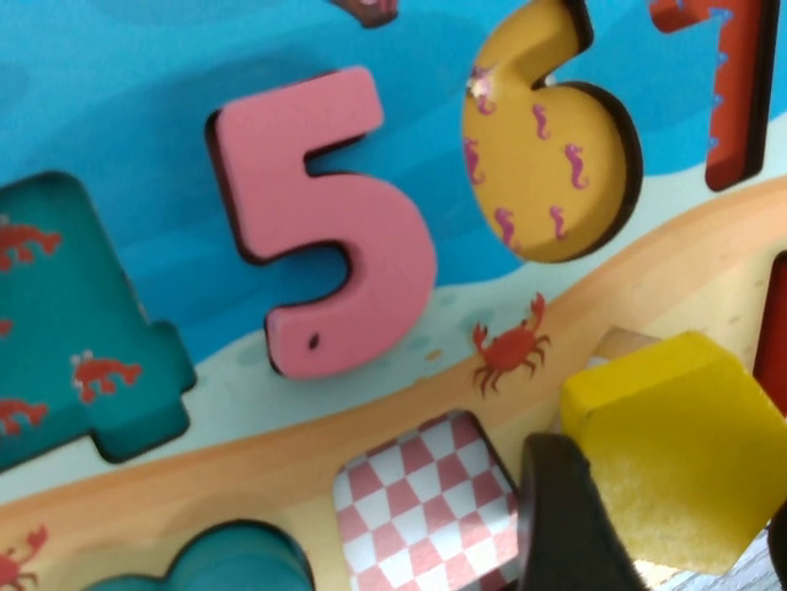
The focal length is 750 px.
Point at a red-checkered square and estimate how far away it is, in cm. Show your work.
Position in the image: (423, 498)
Edge pixels: (344, 555), (505, 476)
Apparent size = √((505 − 344)² + (555 − 476)²) = 179 px
Physical size ≈ 3.1 cm
Depth = focal length × physical size / apparent size = 750 × 3.1 / 179 = 13.0 cm
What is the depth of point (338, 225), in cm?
10.6
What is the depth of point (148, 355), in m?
0.111
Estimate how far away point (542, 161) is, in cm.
12.8
